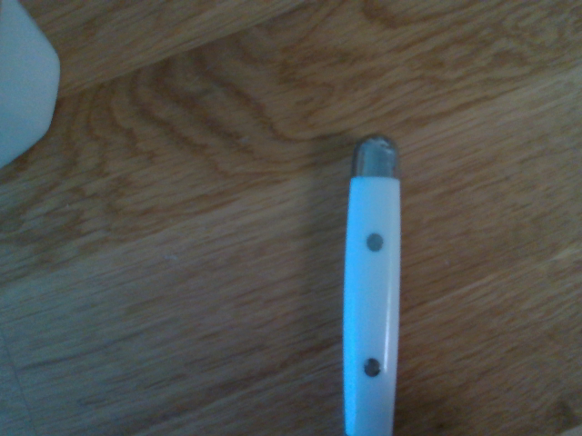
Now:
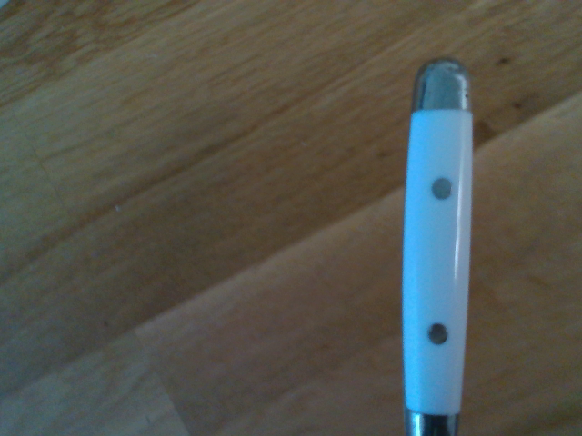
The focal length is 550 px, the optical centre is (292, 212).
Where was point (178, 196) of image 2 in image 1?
out of view
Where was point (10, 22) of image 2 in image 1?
[4, 189]
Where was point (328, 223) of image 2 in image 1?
out of view
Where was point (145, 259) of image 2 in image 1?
out of view
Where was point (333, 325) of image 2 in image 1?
out of view
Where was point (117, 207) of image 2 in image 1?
out of view
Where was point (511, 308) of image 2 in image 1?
out of view
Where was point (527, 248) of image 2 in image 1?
out of view
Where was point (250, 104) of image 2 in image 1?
[282, 333]
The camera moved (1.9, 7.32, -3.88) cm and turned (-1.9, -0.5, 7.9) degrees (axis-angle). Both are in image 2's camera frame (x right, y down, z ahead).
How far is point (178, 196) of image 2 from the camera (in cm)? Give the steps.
In image 1: out of view, so can't triangulate
Depth by eye: about 21.1 cm
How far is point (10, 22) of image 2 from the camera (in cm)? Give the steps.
In image 1: (4, 189)
Lens distortion: small
Without the rotation = (4, 189) rotated by (1.9, 0.5, -7.9) degrees = (8, 210)
Parallax in y = 210 - 22 = 188 px
Pixels from centre = 210 - 212 = -2 px
Depth = (focal length * move down - pixels from centre * move ahead) / parallax = (550 * 7.32 - (-2) * (-3.88)) / 188 = (4026 - 7.76) / 188 = 4018.24 / 188 = 21.4 cm
